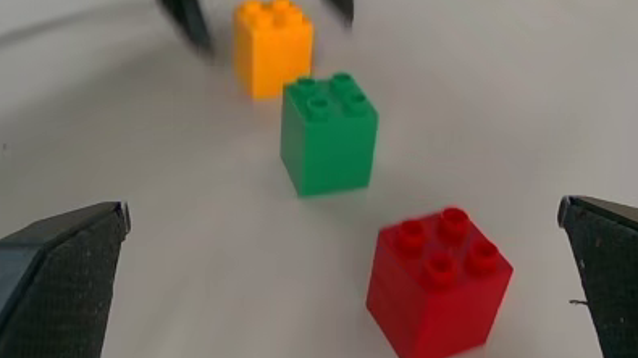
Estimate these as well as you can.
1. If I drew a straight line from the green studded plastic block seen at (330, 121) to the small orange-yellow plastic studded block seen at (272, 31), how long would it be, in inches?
3.0
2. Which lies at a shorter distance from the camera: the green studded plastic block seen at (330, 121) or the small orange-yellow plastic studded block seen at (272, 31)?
green studded plastic block
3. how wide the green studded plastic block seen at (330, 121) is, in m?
0.041
